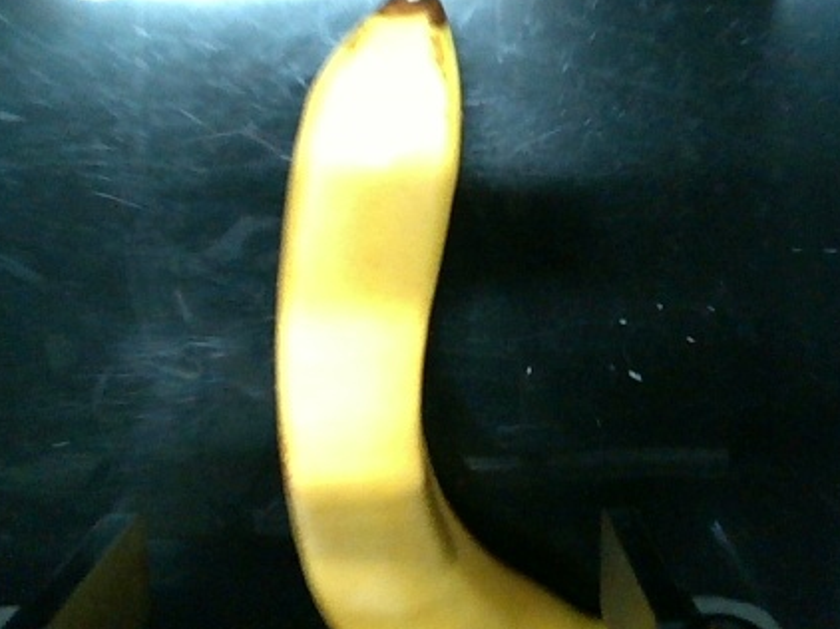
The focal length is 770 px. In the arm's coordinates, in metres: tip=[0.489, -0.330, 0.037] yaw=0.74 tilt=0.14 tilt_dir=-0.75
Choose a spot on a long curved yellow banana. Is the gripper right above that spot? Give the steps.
Long curved yellow banana: at (365, 389)
Spot straight below the gripper: (379, 509)
Gap right in the picture ≈ -0.002 m
Gap up in the picture ≈ 0.029 m
Picture right, in the arm's axes = (cos(yaw), sin(yaw)) = (cos(0.74), sin(0.74)) = (0.738, 0.674)
Picture up, in the arm's axes = (-sin(yaw), cos(yaw)) = (-0.674, 0.738)
Move = gap right × picture right + gap up × picture up = -0.002 × (0.738, 0.674) + 0.029 × (-0.674, 0.738) = (-0.021, 0.020) m
Target = tip + move = (0.489, -0.330) + (-0.021, 0.020) = (0.468, -0.310) m
Length of the move = √((-0.021)² + 0.020²) = 0.029 m
Lined up (within 0.02 m)? 0.029 ≥ 0.02, so no
